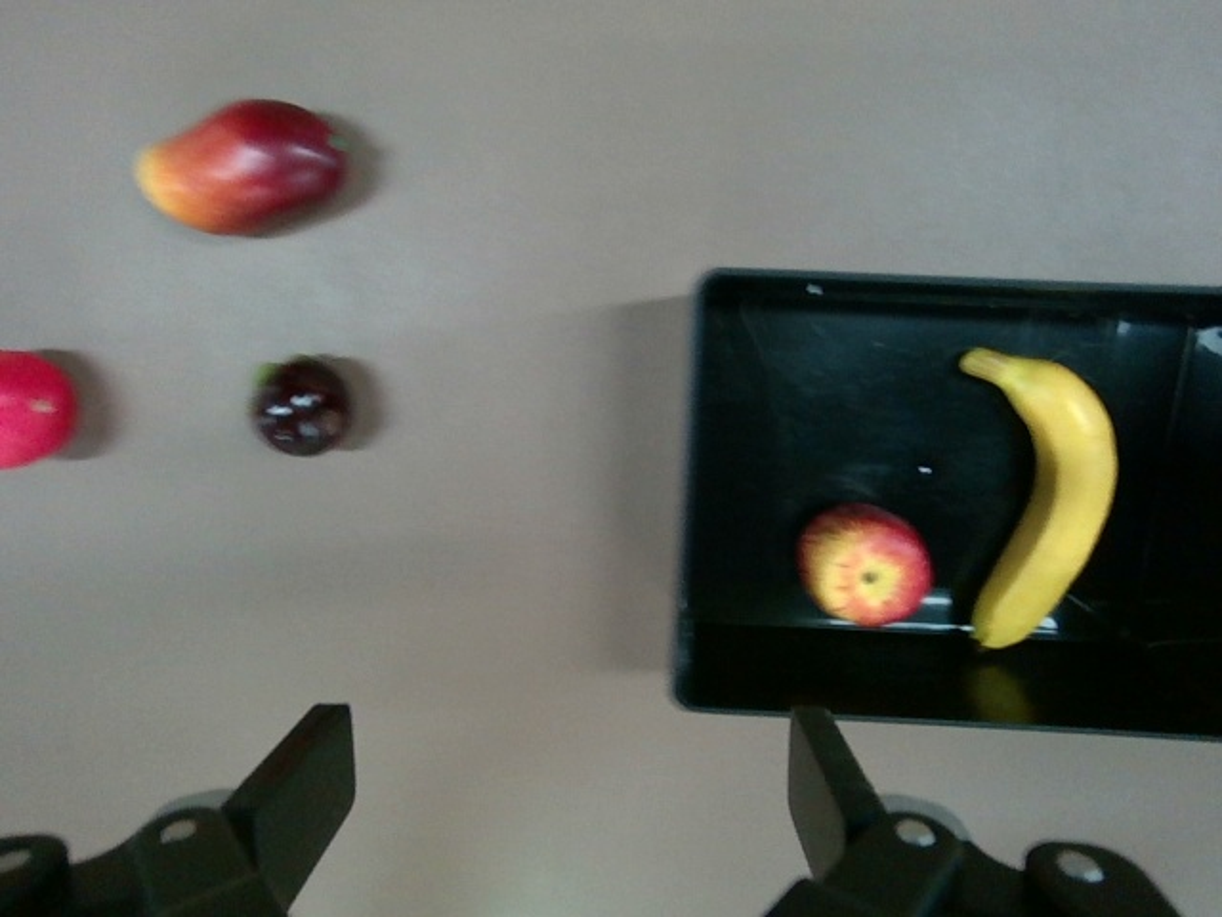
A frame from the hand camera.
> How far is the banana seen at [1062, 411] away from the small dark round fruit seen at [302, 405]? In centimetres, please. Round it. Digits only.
45
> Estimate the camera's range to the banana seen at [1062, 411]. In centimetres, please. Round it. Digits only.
43
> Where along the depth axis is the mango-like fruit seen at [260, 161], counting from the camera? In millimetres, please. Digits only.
408
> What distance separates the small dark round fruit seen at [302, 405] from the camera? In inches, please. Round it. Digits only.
17
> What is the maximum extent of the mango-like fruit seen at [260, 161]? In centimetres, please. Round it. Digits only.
11
